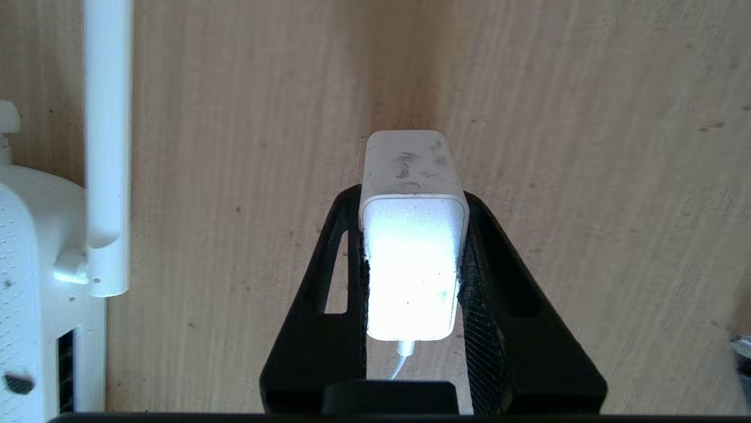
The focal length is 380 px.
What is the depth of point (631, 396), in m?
0.167
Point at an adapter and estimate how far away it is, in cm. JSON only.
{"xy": [410, 252], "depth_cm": 10.0}
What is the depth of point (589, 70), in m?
0.132
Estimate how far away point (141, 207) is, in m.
0.165
